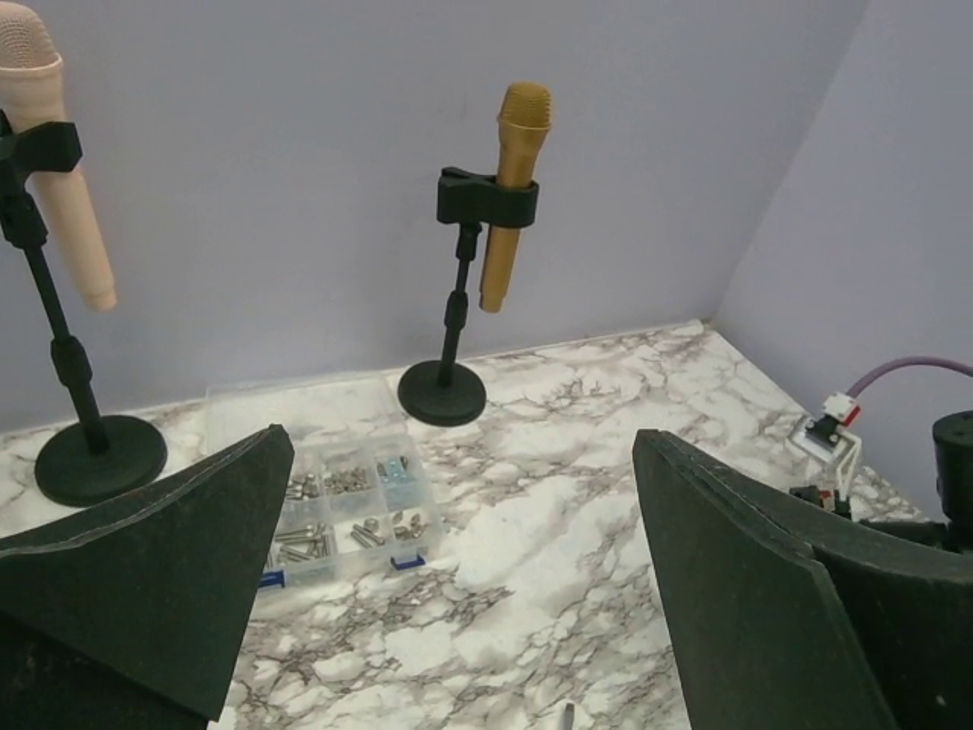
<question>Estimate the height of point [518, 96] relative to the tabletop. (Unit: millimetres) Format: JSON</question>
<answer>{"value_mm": 365}</answer>
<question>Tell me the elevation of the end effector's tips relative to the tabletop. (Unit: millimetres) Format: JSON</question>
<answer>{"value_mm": 392}</answer>
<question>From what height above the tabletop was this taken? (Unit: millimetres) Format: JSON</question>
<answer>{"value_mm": 501}</answer>
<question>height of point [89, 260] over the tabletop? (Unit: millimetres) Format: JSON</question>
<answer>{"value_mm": 205}</answer>
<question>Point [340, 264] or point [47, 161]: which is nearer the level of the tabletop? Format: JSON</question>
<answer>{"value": "point [340, 264]"}</answer>
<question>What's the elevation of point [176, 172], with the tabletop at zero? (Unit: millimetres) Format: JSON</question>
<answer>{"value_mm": 260}</answer>
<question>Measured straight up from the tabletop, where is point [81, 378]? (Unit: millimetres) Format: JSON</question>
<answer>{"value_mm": 113}</answer>
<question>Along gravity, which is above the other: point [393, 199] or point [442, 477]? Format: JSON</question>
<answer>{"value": "point [393, 199]"}</answer>
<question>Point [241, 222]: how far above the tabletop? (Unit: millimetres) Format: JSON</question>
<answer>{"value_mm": 210}</answer>
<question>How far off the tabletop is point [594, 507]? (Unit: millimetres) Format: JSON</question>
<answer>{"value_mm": 0}</answer>
